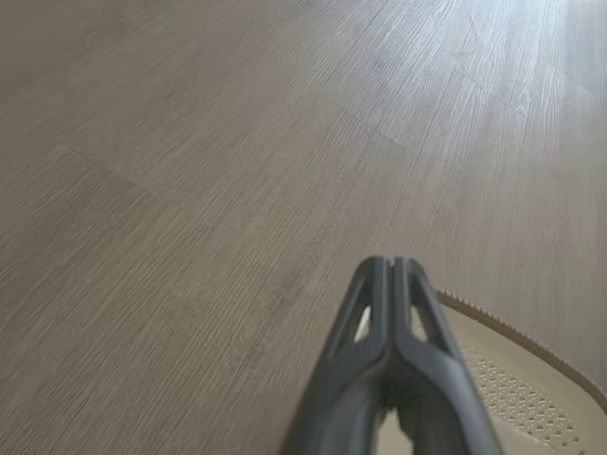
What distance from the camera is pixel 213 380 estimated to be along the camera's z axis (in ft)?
1.743

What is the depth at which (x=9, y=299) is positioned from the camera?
519mm

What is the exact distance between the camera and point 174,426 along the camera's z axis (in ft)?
1.633

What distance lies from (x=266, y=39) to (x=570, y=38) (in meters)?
0.973

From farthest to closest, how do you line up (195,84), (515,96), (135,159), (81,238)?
(515,96)
(195,84)
(135,159)
(81,238)

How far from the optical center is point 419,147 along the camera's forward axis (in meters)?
0.847

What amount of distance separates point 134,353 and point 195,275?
101mm

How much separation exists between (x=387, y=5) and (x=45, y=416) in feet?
3.090

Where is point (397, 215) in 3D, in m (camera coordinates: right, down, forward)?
(0.132, -0.017, 0.738)

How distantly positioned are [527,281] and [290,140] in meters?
0.404

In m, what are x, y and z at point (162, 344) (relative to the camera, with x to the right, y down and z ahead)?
(-0.131, 0.110, 0.536)

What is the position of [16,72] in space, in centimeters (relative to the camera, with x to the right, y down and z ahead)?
(-32.6, -18.0, 66.7)

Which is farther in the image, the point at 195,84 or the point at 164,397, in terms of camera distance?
the point at 195,84

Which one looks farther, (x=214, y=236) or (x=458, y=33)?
(x=458, y=33)

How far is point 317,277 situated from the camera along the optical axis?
0.636 m

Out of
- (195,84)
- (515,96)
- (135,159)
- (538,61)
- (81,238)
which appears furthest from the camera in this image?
(538,61)

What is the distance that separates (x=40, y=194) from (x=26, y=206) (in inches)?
0.78

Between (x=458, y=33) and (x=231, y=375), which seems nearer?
(x=231, y=375)

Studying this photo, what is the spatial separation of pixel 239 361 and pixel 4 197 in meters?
0.280

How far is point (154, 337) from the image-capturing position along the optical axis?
1.766 feet

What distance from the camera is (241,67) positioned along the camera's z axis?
2.643 ft

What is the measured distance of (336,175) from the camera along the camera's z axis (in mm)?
744

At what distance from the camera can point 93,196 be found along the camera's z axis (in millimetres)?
606
